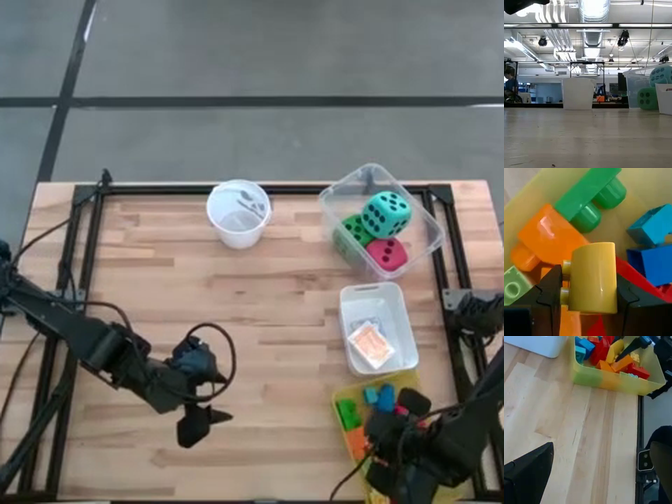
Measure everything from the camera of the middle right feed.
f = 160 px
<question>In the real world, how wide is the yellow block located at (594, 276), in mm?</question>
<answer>Around 23 mm.</answer>
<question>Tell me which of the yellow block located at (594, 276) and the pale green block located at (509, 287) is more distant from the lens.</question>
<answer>The pale green block.</answer>
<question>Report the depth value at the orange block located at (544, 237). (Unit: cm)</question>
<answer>Around 12.9 cm.</answer>
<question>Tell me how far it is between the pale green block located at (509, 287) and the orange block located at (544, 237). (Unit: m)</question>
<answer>Around 0.054 m.</answer>
